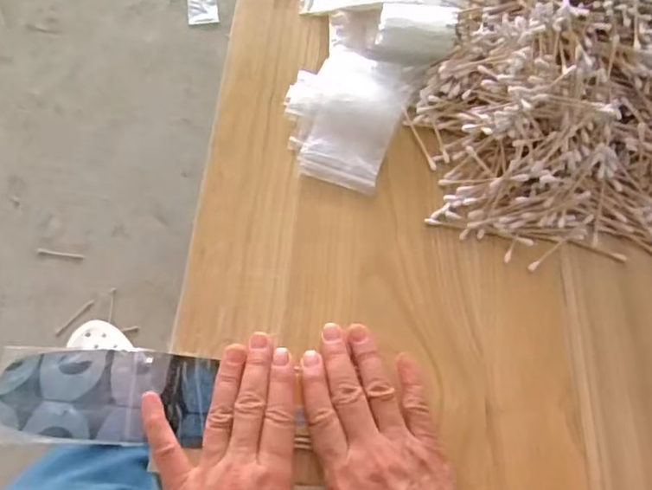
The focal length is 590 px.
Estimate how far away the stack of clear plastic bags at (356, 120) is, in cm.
53.2
